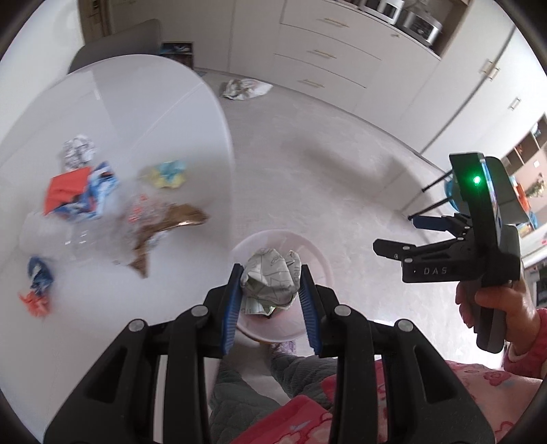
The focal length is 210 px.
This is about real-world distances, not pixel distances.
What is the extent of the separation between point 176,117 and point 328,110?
1.639m

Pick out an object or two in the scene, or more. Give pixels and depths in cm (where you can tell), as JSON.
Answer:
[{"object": "yellow-blue wrapper", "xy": [166, 174], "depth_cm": 21.8}, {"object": "clear bottle", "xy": [58, 236]}, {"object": "crumpled white paper ball", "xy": [270, 277], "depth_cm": 10.7}, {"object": "white round table", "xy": [137, 113], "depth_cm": 28.7}, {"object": "white trash bin", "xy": [318, 256], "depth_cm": 48.3}]

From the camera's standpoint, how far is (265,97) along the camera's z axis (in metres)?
1.492

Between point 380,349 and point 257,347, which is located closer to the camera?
point 380,349

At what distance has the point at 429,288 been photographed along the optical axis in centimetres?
108.2

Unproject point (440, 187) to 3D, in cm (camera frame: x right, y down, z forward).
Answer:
(164.5, -34.1, 151.5)

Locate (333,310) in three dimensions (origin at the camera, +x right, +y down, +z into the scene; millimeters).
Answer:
(25, 35, 75)

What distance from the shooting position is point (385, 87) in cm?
120.9

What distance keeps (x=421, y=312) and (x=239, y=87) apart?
2095 millimetres

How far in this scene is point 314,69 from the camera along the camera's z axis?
1.327 metres

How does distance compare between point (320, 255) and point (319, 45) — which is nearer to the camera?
point (320, 255)

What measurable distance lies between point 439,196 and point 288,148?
1.465 meters

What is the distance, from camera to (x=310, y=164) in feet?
4.167

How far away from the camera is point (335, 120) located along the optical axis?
5.009 ft

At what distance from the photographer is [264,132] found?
1.319 m

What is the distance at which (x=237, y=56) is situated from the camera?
1.387m

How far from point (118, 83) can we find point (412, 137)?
6.745 ft
